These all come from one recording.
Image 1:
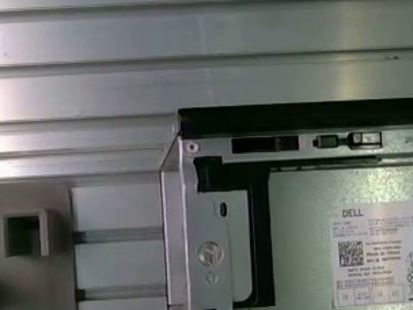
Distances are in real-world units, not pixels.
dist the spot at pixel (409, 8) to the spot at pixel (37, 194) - 300 mm.
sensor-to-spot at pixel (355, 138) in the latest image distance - 223 mm.
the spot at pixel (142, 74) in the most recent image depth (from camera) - 388 mm.
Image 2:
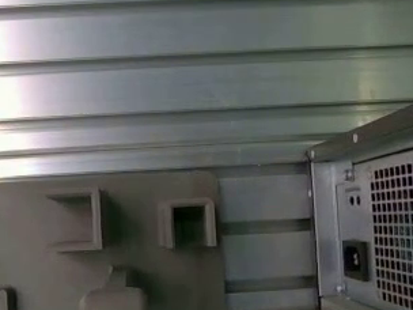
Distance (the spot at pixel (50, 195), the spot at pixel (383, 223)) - 194 mm.
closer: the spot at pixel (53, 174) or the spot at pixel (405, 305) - The spot at pixel (405, 305).
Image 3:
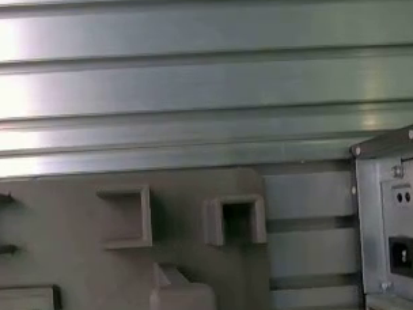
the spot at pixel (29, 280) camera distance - 345 mm.
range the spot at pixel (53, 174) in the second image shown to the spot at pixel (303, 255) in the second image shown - 182 mm.
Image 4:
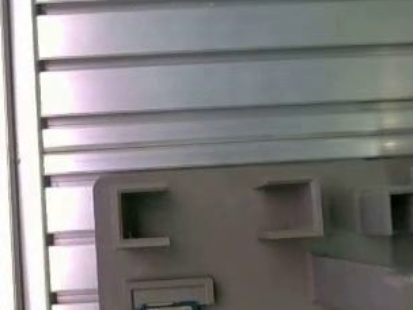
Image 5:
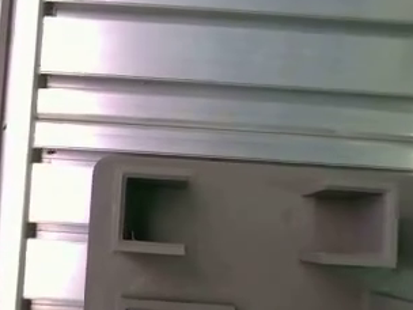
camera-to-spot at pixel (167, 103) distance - 293 mm.
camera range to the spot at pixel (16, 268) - 271 mm.
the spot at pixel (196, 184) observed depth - 281 mm.
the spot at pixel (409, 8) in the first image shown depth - 419 mm.
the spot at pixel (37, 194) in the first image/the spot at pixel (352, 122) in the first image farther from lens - The spot at pixel (37, 194) in the first image.
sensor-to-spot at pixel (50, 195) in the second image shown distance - 323 mm.
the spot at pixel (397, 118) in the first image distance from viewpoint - 224 mm.
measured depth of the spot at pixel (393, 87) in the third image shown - 399 mm.
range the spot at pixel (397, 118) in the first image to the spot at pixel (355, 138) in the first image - 18 mm.
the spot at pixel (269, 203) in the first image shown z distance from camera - 224 mm.
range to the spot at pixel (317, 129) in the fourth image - 389 mm.
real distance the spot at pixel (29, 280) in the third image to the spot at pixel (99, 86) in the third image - 141 mm.
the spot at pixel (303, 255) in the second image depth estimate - 379 mm.
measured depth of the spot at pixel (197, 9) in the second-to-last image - 389 mm.
